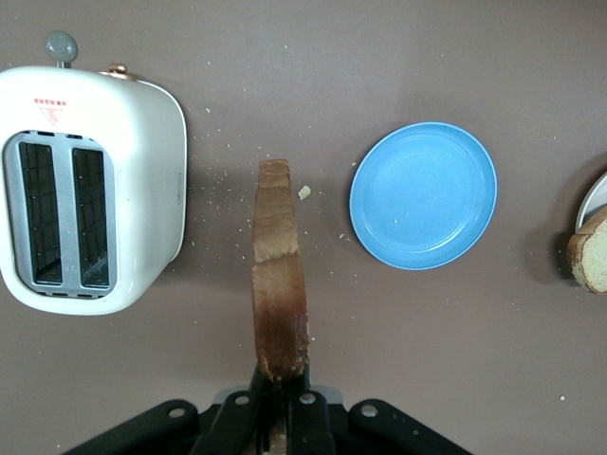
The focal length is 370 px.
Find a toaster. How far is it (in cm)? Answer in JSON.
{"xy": [93, 147], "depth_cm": 30.5}
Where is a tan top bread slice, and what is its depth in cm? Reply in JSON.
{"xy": [279, 289], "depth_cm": 13.0}
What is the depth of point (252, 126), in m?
0.46
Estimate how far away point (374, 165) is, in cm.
47.5
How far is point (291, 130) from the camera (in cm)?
46.7
